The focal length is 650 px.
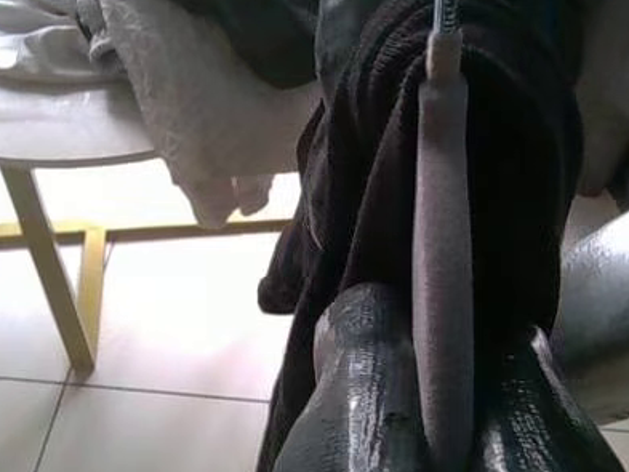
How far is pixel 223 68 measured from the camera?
0.56m

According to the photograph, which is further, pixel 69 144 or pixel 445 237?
pixel 69 144

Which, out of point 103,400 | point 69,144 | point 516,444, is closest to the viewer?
point 516,444

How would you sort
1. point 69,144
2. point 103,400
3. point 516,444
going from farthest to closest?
point 103,400 → point 69,144 → point 516,444

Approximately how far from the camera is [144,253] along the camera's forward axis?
1020mm

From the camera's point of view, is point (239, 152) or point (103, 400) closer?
point (239, 152)

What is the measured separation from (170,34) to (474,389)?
1.779ft

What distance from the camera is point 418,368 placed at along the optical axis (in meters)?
0.07

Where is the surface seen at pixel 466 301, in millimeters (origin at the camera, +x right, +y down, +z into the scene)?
(16, 7, 69)

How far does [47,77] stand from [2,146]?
0.09 meters

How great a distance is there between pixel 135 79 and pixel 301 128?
150mm

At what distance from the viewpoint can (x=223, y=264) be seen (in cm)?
101.4

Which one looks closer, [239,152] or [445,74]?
[445,74]

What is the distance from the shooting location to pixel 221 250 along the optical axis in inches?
40.57

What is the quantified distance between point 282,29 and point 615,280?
14.91 inches

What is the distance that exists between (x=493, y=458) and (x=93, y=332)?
935 mm

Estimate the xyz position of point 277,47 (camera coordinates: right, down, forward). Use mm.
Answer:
(-31, -160, 557)

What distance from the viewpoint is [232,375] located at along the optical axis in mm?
918

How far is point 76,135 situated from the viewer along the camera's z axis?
22.35 inches

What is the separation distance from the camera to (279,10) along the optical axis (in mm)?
548

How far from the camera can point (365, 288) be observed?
0.269 feet

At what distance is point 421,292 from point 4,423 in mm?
932

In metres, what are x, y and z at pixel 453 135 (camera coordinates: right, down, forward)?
(0.017, -0.012, 0.076)
